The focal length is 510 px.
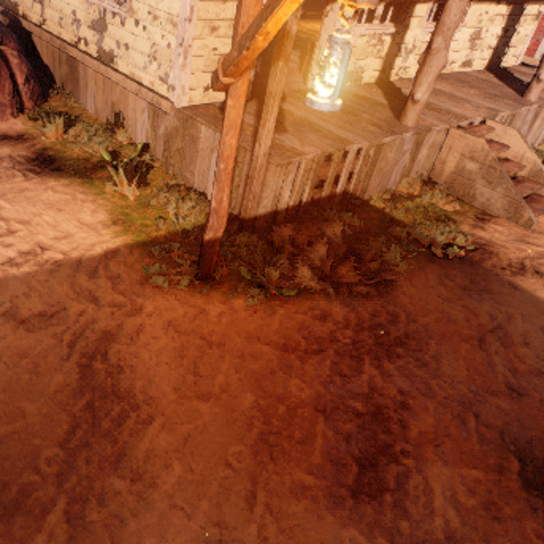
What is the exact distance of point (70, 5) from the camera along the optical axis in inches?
331

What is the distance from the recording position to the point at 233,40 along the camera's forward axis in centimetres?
432

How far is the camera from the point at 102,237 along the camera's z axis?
587cm

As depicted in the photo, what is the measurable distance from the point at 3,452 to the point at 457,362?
14.1 feet

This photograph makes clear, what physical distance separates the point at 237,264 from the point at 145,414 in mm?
2416

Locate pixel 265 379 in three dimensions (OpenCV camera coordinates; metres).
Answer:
(-0.08, 0.98, 4.58)

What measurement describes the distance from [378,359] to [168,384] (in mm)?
2119

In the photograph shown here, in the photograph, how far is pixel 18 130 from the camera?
7888 mm

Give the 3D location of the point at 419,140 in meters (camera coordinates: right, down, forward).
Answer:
(2.13, -1.96, 8.38)

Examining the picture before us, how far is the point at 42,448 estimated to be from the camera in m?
3.43

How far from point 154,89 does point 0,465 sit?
5.74 m

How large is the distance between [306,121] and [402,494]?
17.1 ft

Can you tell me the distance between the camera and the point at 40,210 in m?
6.07

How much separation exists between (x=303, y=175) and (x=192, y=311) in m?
2.54

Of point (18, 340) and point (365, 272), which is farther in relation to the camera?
point (365, 272)

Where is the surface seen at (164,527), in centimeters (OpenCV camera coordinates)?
(-73, 172, 323)

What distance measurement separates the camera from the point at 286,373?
186 inches

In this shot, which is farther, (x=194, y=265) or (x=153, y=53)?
(x=153, y=53)

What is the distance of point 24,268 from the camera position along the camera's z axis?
5070mm

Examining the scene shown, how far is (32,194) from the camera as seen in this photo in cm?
633

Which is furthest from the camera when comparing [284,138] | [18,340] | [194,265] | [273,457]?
[284,138]

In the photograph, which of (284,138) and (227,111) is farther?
(284,138)

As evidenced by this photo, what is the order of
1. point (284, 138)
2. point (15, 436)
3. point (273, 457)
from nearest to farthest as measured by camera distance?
point (15, 436) < point (273, 457) < point (284, 138)
